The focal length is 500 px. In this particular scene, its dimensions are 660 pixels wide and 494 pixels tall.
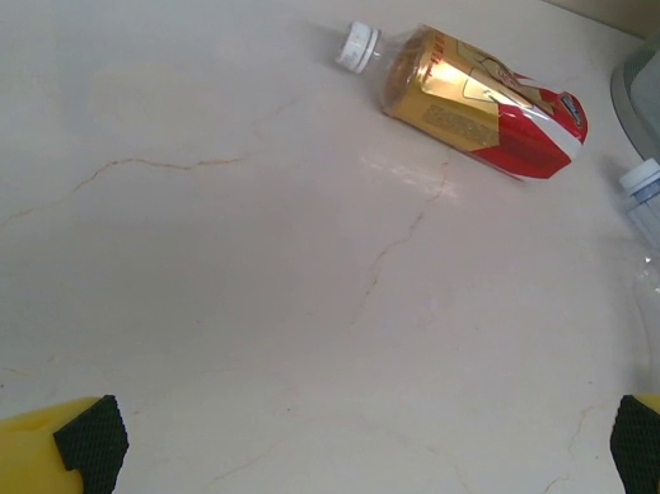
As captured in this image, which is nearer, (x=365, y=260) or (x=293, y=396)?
(x=293, y=396)

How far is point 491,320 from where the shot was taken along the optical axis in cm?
32.0

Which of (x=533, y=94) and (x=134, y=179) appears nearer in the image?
(x=134, y=179)

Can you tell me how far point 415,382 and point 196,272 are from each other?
13.4 cm

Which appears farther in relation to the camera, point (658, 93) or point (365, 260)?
point (658, 93)

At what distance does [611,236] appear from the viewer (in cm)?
40.7

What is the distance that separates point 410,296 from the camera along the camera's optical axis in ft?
0.999

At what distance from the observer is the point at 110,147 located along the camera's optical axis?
272 millimetres

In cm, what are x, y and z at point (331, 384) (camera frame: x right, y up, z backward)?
(0.1, -7.1, -26.2)

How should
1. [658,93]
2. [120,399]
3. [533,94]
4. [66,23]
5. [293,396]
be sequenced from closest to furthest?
[120,399] → [293,396] → [66,23] → [533,94] → [658,93]

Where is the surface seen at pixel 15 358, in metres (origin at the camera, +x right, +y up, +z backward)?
(-0.132, -0.047, -0.216)

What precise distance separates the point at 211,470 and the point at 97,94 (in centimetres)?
20.8

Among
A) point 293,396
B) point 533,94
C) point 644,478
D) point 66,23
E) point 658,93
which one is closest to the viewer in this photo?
point 644,478

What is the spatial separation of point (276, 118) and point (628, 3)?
522mm

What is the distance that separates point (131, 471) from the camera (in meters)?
0.214

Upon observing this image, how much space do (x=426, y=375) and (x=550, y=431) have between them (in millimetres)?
90

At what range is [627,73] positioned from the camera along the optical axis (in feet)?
1.651

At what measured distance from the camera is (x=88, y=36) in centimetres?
29.7

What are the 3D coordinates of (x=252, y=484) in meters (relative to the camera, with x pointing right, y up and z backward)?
(-0.035, -0.107, -0.229)

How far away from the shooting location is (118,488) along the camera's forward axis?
8.27 inches

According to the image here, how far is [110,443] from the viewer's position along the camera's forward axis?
3.74 inches

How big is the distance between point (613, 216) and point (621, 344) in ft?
0.398

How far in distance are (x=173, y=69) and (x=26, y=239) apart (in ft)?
0.445
